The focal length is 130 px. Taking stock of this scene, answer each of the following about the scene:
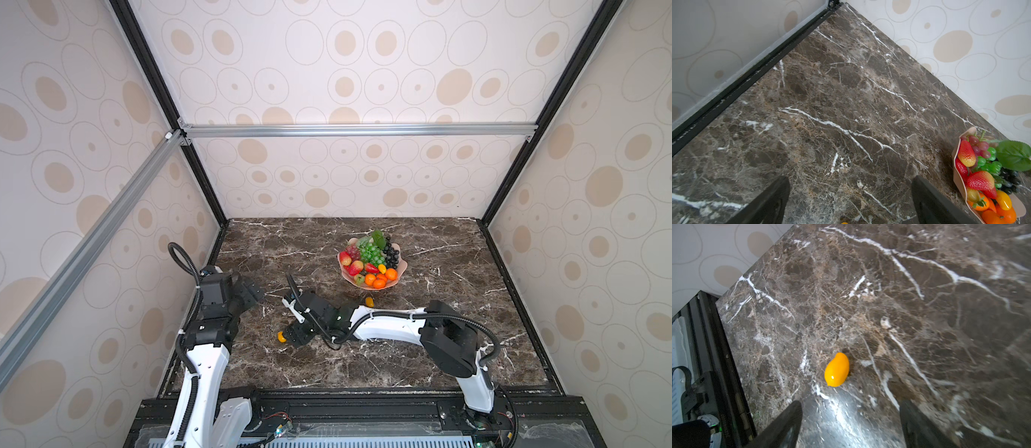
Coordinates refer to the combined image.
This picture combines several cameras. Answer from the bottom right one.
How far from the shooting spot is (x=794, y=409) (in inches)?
3.25

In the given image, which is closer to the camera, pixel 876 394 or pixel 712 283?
pixel 876 394

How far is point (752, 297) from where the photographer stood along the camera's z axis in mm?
256

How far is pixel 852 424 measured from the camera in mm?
150

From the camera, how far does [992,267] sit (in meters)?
0.15

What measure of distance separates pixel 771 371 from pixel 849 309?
15.3cm

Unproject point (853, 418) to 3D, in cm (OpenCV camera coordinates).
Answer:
(0.3, 9.5, 15.1)

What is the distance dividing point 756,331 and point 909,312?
0.844 feet

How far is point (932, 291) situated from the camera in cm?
16.4

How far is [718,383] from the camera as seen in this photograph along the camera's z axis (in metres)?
0.21

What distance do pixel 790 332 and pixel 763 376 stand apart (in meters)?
0.08

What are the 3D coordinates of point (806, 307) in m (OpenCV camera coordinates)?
(-0.075, -0.042, 0.212)

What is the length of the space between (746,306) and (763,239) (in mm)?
183

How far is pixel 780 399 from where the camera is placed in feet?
0.60

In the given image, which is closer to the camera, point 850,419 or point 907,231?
point 850,419

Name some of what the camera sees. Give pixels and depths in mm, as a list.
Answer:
- black frame rail [720, 344]: 250 mm

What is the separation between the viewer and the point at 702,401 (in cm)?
20.3

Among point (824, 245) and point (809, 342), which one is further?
point (824, 245)
